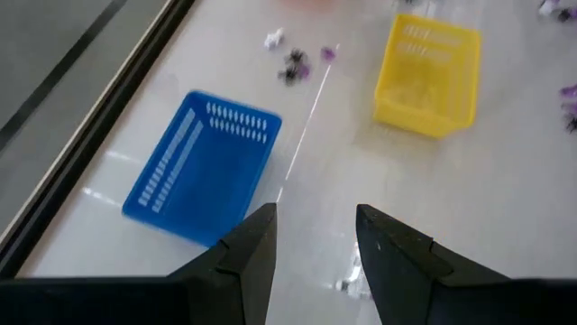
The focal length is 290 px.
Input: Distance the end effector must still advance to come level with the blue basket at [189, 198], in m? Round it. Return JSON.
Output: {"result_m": 0.21}
